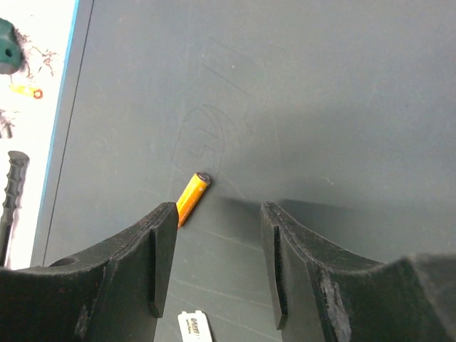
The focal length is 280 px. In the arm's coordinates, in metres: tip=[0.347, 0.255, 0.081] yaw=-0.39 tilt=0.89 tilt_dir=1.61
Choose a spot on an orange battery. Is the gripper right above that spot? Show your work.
Orange battery: at (200, 181)
Where the gripper would land: (235, 202)
Error right in the picture ≈ -0.021 m
Error up in the picture ≈ 0.013 m
Picture right, in the arm's axes = (cos(yaw), sin(yaw)) = (cos(-0.39), sin(-0.39)) = (0.925, -0.380)
Picture up, in the arm's axes = (-sin(yaw), cos(yaw)) = (0.380, 0.925)
Move = error right × picture right + error up × picture up = -0.021 × (0.925, -0.380) + 0.013 × (0.380, 0.925) = (-0.014, 0.020) m
Target = tip + move = (0.347, 0.255) + (-0.014, 0.020) = (0.333, 0.275) m
Distance to move = √((-0.014)² + 0.020²) = 0.024 m
Lined up (within 0.02 m)? 0.024 ≥ 0.02, so no
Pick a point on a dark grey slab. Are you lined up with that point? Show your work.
Dark grey slab: at (315, 106)
Where the gripper would land: (235, 202)
Error right in the picture ≈ 0.046 m
Error up in the picture ≈ 0.053 m
Picture right, in the arm's axes = (cos(yaw), sin(yaw)) = (cos(-0.39), sin(-0.39)) = (0.925, -0.380)
Picture up, in the arm's axes = (-sin(yaw), cos(yaw)) = (0.380, 0.925)
Move = error right × picture right + error up × picture up = 0.046 × (0.925, -0.380) + 0.053 × (0.380, 0.925) = (0.063, 0.032) m
Target = tip + move = (0.347, 0.255) + (0.063, 0.032) = (0.410, 0.287) m
Distance to move = √(0.063² + 0.032²) = 0.071 m
Lined up (within 0.02 m)? 0.071 ≥ 0.02, so no
